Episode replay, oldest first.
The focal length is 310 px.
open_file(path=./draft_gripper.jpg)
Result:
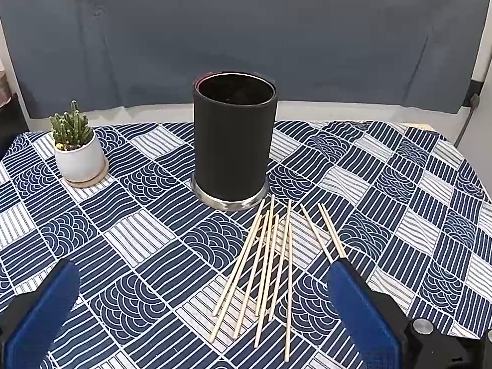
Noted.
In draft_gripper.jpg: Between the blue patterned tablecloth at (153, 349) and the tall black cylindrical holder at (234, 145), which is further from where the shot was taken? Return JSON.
{"estimate": "tall black cylindrical holder"}
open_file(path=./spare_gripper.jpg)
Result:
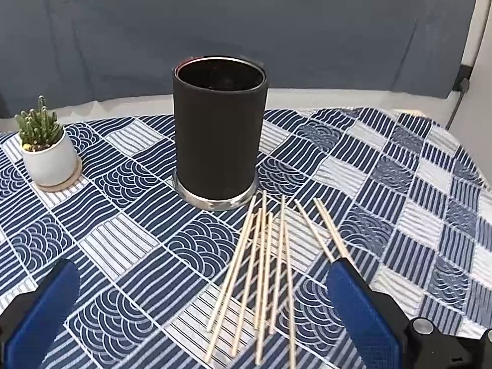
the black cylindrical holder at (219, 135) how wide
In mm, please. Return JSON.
{"estimate_mm": 100}
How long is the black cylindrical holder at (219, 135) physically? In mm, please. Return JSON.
{"estimate_mm": 199}
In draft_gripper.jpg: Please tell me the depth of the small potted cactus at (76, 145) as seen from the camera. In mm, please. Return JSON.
{"estimate_mm": 443}
